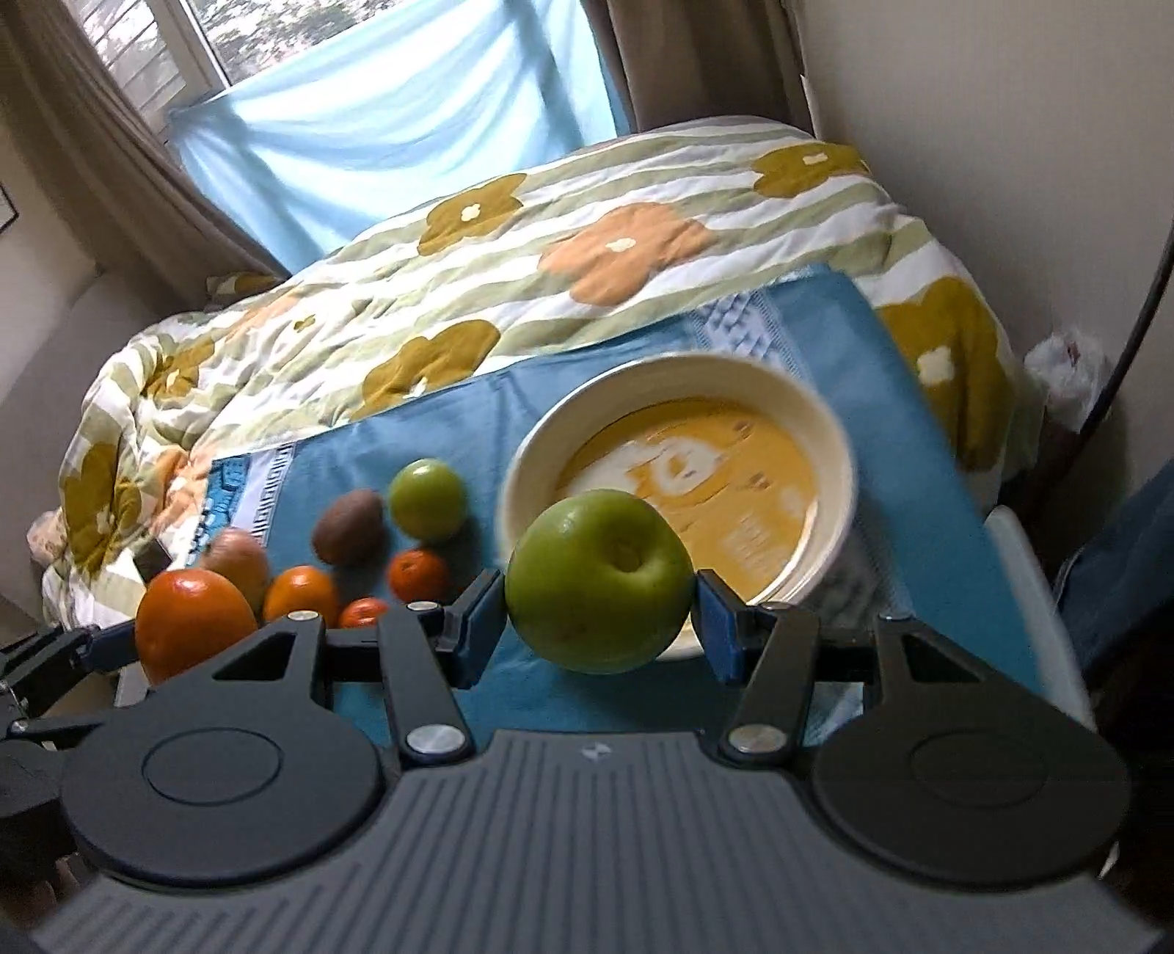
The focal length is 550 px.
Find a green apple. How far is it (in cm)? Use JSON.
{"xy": [601, 574], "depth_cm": 12.3}
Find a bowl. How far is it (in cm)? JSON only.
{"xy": [756, 385], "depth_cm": 34.1}
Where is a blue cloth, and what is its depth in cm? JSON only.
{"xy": [434, 97], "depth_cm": 130.5}
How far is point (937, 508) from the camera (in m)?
0.26
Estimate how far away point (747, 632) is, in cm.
9.9
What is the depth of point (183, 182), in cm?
120.8
